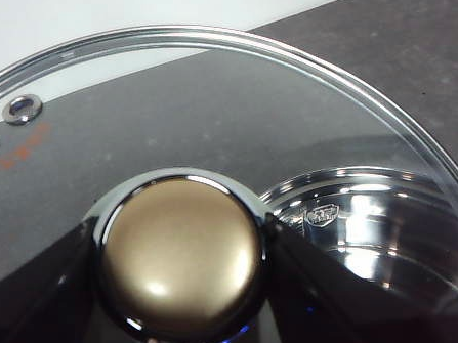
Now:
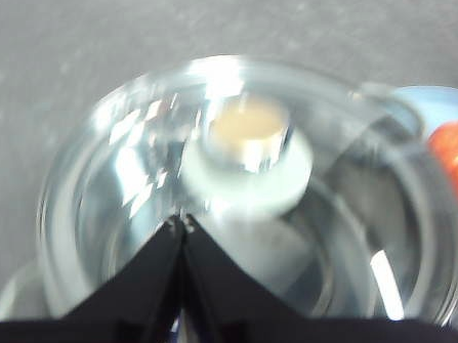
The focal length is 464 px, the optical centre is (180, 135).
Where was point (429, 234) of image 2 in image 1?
out of view
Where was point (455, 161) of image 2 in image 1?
out of view
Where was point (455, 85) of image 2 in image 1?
out of view
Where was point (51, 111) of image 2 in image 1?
hidden
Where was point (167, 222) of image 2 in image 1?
on the gripper
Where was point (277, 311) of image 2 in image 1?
on the gripper
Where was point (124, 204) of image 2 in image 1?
hidden
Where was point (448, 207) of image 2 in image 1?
out of view
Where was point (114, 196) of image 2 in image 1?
hidden
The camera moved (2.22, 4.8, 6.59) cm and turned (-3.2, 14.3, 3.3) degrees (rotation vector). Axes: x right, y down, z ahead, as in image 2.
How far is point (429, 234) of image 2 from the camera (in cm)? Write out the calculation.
Match in image 1: out of view, so can't triangulate
Estimated depth ≈ 26.0 cm
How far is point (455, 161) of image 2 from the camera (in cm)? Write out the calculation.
Match in image 1: out of view, so can't triangulate
Estimated depth ≈ 38.7 cm
